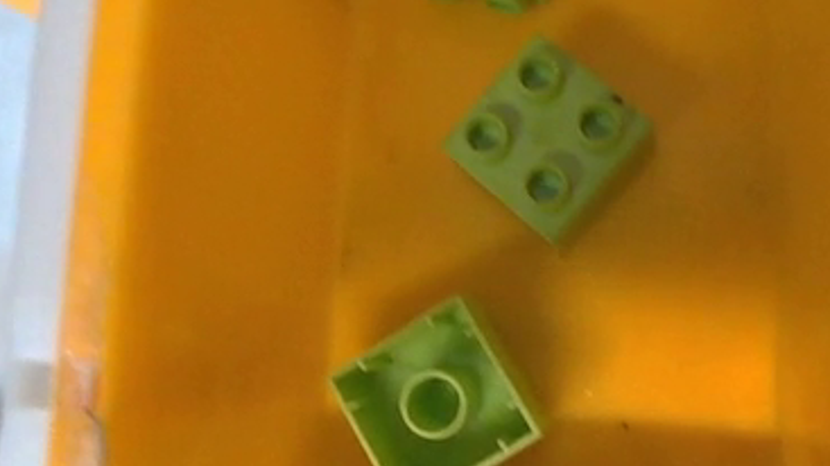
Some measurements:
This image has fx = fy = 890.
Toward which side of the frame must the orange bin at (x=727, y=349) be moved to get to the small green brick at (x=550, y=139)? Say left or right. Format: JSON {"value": "left"}
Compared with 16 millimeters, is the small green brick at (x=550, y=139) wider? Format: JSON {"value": true}
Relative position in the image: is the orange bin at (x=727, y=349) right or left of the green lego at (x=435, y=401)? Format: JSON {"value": "right"}
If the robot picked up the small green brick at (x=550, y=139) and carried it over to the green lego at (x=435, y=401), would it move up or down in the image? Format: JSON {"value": "down"}
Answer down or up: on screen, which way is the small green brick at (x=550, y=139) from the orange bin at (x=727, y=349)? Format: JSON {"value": "up"}
